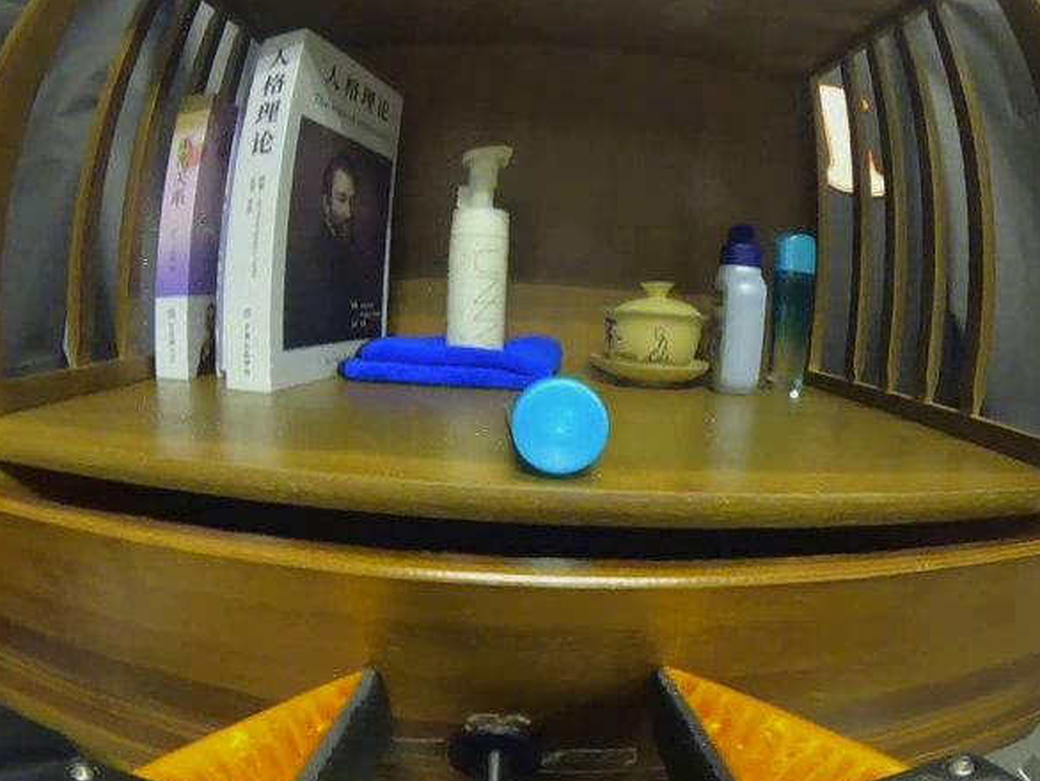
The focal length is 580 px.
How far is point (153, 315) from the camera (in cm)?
34.3
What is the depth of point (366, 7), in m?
0.36
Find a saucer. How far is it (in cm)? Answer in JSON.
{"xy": [652, 373], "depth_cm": 40.1}
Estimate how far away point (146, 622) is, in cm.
13.9
